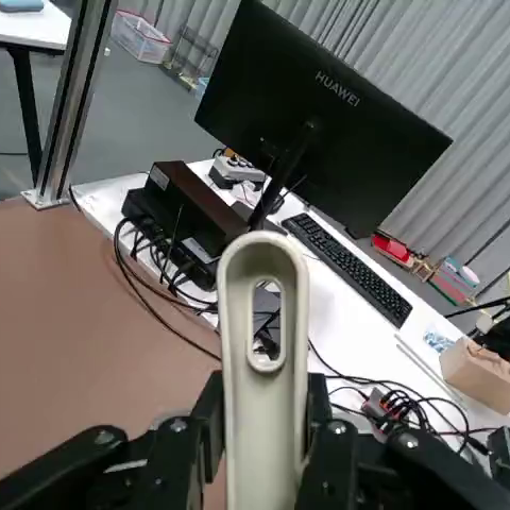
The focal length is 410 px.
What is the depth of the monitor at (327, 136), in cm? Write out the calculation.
Real size ≈ 51.9 cm
Opposite edges: (219, 58), (406, 193)
Size in the image = √((406 - 219)² + (193 - 58)²) = 231 px
Distance from the camera = focal length · real size / size in the image = 410 · 51.9 / 231 = 92.1 cm
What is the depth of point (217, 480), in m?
0.559
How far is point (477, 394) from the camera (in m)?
1.035
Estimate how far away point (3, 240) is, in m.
0.662
